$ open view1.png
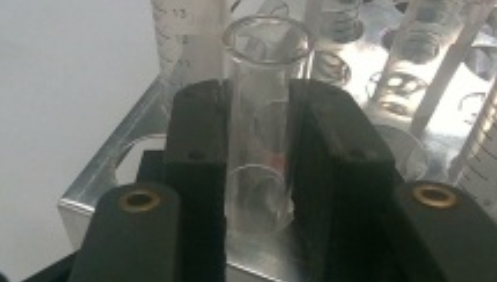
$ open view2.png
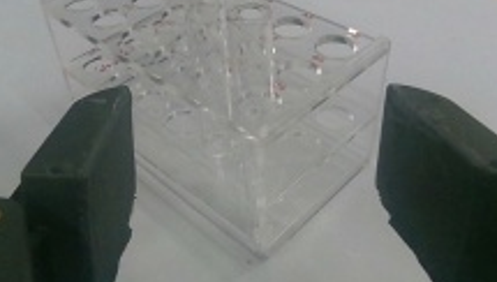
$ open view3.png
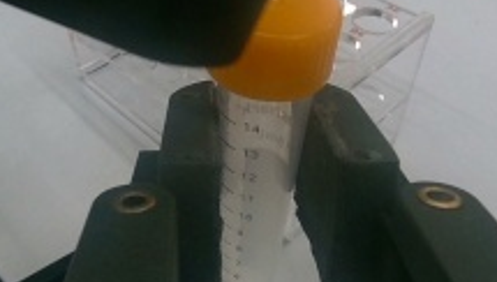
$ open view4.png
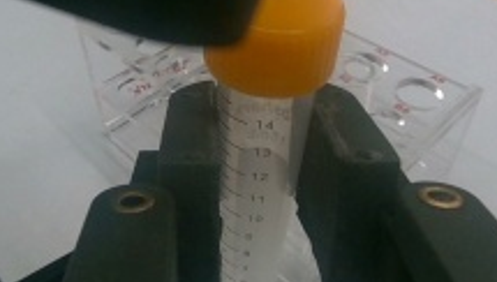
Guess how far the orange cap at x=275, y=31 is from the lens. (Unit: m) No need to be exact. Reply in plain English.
Maybe 0.06 metres.
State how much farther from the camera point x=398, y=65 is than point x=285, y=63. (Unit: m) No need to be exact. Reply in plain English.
Around 0.13 metres, I think.
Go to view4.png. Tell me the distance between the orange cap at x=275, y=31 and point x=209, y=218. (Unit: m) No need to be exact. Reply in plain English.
About 0.03 metres.
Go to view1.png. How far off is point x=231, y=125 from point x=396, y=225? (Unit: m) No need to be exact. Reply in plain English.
approx 0.03 metres
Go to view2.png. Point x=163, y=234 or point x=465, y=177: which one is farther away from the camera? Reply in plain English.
My answer is point x=163, y=234.
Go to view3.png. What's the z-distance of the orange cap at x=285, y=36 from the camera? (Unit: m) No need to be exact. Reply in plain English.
0.06 metres from the camera.
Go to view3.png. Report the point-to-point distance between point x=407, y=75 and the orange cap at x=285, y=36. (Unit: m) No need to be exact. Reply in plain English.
Approximately 0.23 metres.
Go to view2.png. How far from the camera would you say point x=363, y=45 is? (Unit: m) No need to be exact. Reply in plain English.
Estimated at 0.21 metres.
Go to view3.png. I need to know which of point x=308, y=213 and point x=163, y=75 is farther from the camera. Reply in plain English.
Point x=163, y=75.
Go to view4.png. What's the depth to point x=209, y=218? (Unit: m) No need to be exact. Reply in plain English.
0.07 metres, roughly.
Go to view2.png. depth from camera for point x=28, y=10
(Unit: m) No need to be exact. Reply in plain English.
Somewhere near 0.38 metres.
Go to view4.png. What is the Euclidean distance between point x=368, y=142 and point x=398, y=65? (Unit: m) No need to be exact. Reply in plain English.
It comes to 0.13 metres.
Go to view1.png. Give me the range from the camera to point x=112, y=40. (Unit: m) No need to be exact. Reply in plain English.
Looks like 0.27 metres.
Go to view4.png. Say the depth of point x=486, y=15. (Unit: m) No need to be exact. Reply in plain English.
0.35 metres, roughly.
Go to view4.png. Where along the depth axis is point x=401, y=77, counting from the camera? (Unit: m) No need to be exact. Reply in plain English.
Approximately 0.20 metres.
